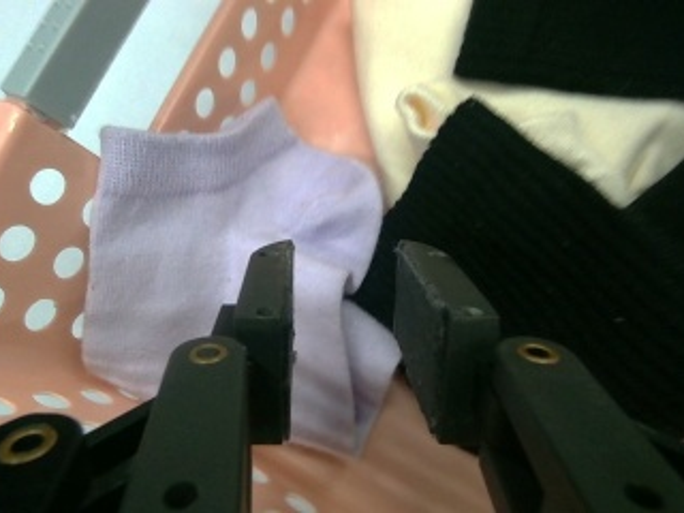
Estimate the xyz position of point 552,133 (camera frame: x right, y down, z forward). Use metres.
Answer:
(0.054, -0.032, 0.124)

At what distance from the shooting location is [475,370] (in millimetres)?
74

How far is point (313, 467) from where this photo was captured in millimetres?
132

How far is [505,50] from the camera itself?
0.445 feet

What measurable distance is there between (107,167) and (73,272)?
0.096 ft

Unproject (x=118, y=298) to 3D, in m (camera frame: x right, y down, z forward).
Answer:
(-0.061, 0.011, 0.122)

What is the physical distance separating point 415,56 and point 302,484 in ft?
0.431

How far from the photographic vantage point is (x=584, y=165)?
121 millimetres

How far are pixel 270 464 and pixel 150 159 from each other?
0.090m

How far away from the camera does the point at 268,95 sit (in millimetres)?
162

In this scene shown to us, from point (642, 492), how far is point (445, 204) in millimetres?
81

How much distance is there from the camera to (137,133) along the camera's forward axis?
11.5cm

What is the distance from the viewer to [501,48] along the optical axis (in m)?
0.136

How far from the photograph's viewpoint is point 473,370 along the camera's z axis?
7.4 centimetres

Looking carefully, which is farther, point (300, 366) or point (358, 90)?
point (358, 90)

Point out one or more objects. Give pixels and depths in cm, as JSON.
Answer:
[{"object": "black cloth", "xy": [543, 244], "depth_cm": 10.5}]

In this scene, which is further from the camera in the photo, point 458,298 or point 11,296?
point 11,296
